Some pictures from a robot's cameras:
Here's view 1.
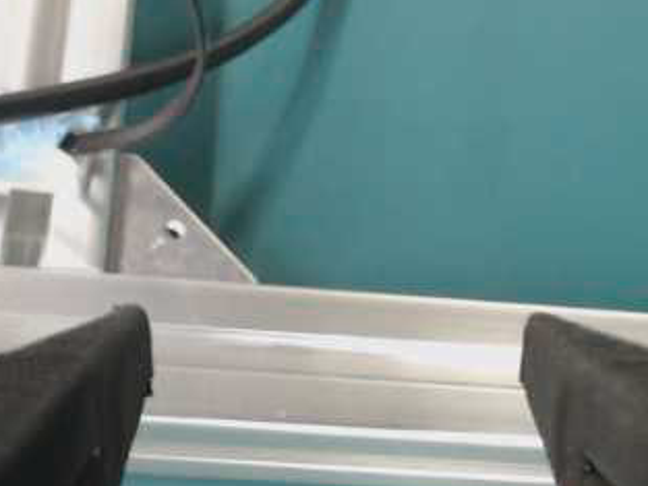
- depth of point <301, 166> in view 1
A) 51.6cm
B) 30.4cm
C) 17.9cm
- B
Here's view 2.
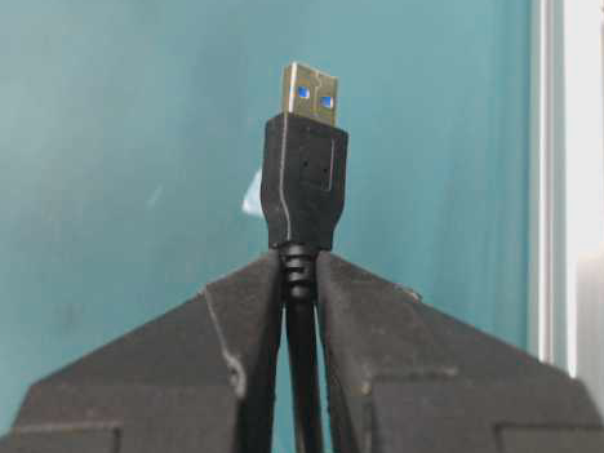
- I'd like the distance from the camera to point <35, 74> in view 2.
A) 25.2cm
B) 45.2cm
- A
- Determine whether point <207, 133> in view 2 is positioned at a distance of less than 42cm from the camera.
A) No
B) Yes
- B
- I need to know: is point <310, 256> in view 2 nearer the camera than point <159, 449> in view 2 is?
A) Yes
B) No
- B
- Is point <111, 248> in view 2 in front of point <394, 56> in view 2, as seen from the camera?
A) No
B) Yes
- B
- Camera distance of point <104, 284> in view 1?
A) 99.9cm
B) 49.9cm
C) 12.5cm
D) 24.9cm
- D
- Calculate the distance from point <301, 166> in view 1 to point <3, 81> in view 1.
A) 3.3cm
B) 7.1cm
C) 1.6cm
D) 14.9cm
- B
